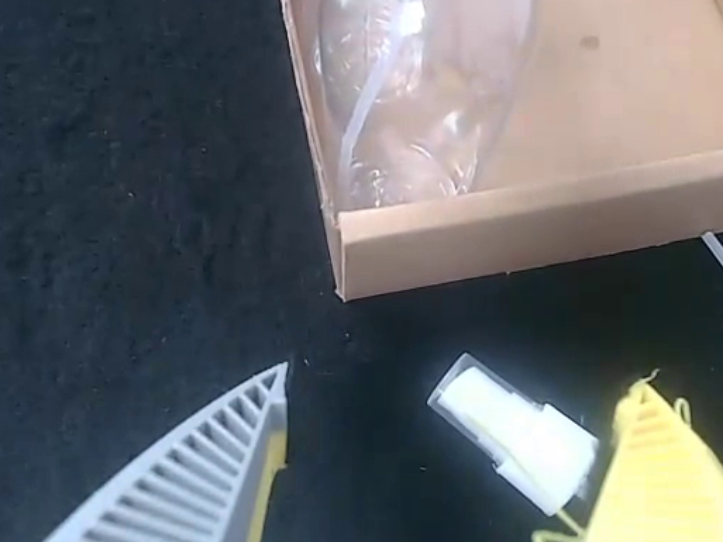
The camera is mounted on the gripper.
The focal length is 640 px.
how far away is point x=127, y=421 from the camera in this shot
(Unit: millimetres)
Roughly 178 mm from the viewpoint.
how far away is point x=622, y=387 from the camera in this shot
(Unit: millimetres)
Roughly 187 mm from the viewpoint.
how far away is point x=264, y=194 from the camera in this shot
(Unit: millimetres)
Roughly 202 mm from the viewpoint.
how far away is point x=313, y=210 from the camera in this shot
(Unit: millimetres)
Roughly 201 mm from the viewpoint.
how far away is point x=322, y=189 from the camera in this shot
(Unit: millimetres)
Roughly 193 mm from the viewpoint.
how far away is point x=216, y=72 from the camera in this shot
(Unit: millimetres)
Roughly 215 mm from the viewpoint.
